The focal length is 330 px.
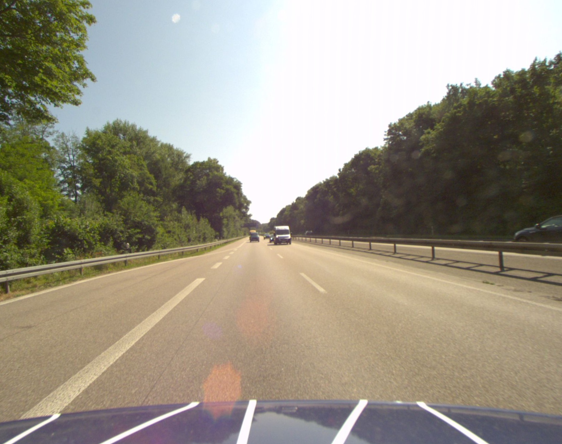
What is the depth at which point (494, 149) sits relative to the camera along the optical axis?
128ft

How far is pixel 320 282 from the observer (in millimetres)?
11079

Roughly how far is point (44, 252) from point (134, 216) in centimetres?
802

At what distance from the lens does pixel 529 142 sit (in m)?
29.9

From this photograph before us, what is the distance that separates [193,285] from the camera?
10.6 meters

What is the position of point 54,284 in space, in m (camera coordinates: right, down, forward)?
(-8.55, 2.34, 11.51)

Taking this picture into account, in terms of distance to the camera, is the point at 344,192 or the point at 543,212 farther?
the point at 344,192

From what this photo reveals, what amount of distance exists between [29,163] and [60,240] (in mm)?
26884

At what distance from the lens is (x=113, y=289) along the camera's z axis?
402 inches

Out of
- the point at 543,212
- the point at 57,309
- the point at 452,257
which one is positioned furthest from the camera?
the point at 543,212

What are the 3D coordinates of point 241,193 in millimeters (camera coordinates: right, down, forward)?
(-8165, -5519, 64637)

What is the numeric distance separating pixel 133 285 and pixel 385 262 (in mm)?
11837

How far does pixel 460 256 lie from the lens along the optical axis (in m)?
15.4

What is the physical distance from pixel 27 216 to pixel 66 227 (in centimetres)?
363

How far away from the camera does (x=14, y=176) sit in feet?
101

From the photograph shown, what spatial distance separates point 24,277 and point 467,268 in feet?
49.4

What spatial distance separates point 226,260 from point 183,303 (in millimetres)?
12317

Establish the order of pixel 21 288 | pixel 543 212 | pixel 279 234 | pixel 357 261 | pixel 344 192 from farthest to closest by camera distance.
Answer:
pixel 344 192 → pixel 279 234 → pixel 543 212 → pixel 357 261 → pixel 21 288

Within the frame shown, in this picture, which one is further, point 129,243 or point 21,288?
point 129,243

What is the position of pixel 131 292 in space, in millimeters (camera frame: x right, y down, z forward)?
(-4653, 2168, 9614)

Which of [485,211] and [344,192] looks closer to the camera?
[485,211]

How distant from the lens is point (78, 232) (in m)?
14.8

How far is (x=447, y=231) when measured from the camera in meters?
41.1
